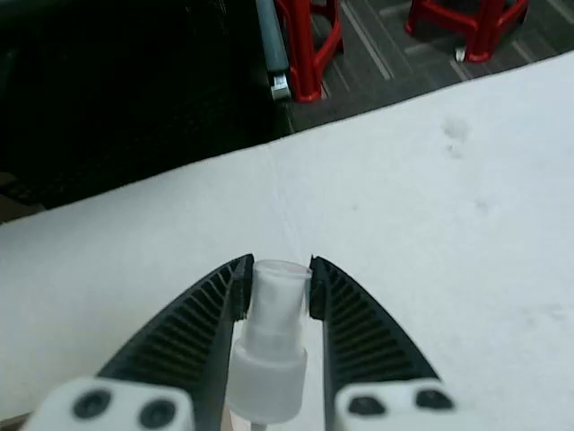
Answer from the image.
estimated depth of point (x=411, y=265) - 34.5 centimetres
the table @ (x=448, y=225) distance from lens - 35.6 centimetres
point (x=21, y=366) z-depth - 35.0 centimetres
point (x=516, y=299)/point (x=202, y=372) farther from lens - point (x=516, y=299)
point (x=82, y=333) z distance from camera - 35.5 centimetres
